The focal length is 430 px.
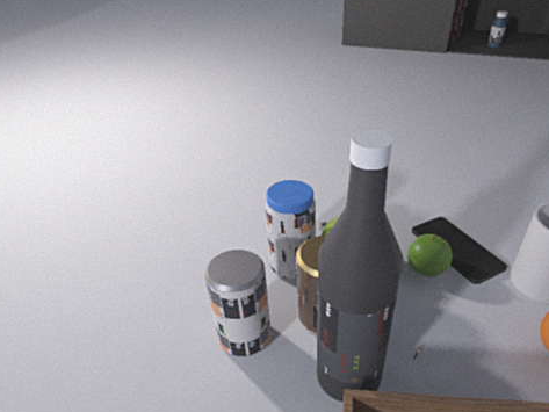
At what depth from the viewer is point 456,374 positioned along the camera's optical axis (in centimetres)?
47.7

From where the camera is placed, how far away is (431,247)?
575 mm

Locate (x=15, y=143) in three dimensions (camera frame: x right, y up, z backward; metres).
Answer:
(-0.573, 0.137, -1.011)

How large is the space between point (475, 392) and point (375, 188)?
30.0cm

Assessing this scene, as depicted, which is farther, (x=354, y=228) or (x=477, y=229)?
(x=477, y=229)

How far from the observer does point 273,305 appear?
1.901 ft

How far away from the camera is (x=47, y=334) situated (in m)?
0.564

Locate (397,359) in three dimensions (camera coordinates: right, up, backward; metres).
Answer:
(0.148, -0.184, -0.499)

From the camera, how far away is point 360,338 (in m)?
0.390

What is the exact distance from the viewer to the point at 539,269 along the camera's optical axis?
0.535 m

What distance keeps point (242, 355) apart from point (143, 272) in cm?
22.2

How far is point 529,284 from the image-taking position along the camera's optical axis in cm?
55.5

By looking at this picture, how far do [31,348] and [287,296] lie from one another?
326mm

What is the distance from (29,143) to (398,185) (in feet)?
2.654

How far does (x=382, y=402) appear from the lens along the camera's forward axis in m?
0.394
